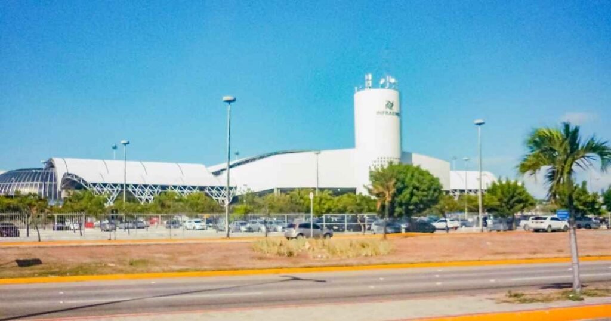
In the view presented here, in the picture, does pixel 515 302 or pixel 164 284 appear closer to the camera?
pixel 515 302

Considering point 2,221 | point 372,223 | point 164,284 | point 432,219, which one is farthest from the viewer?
point 432,219

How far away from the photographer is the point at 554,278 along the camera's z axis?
20.4 meters

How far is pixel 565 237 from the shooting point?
39.8 metres

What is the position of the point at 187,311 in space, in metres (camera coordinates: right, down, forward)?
(-2.53, 3.23, 13.42)

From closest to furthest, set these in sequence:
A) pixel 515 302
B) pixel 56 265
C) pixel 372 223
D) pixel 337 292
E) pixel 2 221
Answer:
pixel 515 302 → pixel 337 292 → pixel 56 265 → pixel 2 221 → pixel 372 223

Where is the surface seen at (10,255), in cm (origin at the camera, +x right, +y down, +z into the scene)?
(-1317, 425, 2791)

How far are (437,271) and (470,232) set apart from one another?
84.6 ft

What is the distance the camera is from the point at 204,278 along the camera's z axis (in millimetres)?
22656

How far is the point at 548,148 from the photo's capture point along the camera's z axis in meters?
15.7

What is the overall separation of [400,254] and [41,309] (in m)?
20.0

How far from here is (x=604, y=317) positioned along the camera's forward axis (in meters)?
12.1

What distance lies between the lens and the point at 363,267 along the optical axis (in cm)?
2692

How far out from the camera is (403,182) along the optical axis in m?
65.0

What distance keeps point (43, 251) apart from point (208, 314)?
64.3 feet

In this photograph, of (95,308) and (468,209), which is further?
(468,209)

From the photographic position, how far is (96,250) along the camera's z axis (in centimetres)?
3006

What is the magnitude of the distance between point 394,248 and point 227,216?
47.2 feet

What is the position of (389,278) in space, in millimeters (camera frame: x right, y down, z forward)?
(2884, 4075, 21516)

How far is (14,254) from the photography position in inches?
1117

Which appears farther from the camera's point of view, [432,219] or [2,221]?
[432,219]

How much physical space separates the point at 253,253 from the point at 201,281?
9.34 m

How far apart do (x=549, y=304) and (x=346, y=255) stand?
17.2 meters
